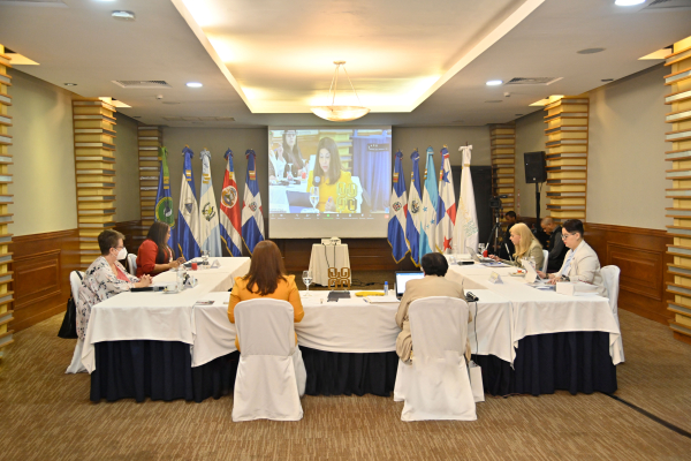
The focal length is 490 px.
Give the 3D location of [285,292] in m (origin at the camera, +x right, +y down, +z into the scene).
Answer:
(-0.42, 0.43, 3.45)

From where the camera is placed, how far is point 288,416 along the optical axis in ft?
11.1

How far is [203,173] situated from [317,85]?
2.90m

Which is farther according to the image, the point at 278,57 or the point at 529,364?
the point at 278,57

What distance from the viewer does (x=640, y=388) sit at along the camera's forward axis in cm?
394

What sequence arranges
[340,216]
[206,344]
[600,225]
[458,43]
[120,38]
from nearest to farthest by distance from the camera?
[206,344] < [120,38] < [458,43] < [600,225] < [340,216]

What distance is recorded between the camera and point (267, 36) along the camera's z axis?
5.44 m

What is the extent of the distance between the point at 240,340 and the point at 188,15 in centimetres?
278

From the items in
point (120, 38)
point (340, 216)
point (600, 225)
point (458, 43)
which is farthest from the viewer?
point (340, 216)

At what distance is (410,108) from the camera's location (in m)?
8.90

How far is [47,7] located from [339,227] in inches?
277

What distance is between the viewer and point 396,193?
32.3ft

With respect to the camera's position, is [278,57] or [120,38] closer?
[120,38]

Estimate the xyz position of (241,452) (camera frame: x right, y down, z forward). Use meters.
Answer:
(-0.63, 1.33, 2.97)

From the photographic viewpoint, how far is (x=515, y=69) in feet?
19.5

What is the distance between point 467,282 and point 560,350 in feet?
4.57

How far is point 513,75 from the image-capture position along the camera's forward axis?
20.4ft

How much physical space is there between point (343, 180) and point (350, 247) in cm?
143

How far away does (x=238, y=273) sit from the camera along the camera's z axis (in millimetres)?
5797

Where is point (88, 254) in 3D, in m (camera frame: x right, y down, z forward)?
(-3.84, 0.35, 7.38)

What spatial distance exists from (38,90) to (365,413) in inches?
236

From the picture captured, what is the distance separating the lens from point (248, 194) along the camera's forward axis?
974 cm
